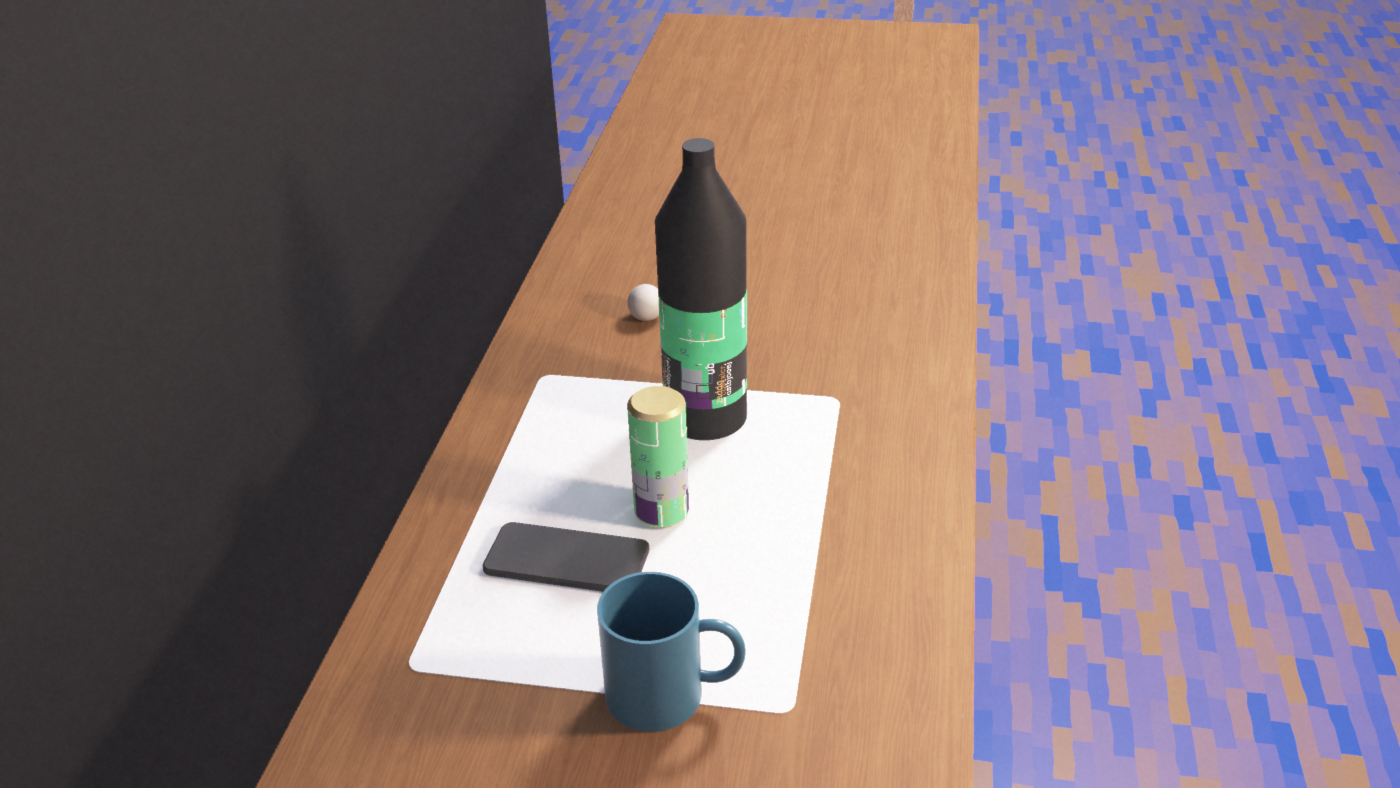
Report the depth value at the bottle @ (x=703, y=295). Tell me briefly.
Answer: From where the picture was taken, the bottle @ (x=703, y=295) is about 1.30m away.
Let me know the depth of the mug @ (x=661, y=667). Tell me briefly.
Answer: The estimated depth of the mug @ (x=661, y=667) from the camera is 1.05m.
depth from camera for the phone @ (x=564, y=556)
Tell me briefly.
Answer: From where the picture was taken, the phone @ (x=564, y=556) is about 1.25m away.
I need to know: is the ball @ (x=644, y=302) over 2.8m from the camera? (Y/N)
Answer: N
Quick one: depth of point (x=1238, y=178)? Tell me briefly.
Answer: Point (x=1238, y=178) has a depth from the camera of 3.51m.
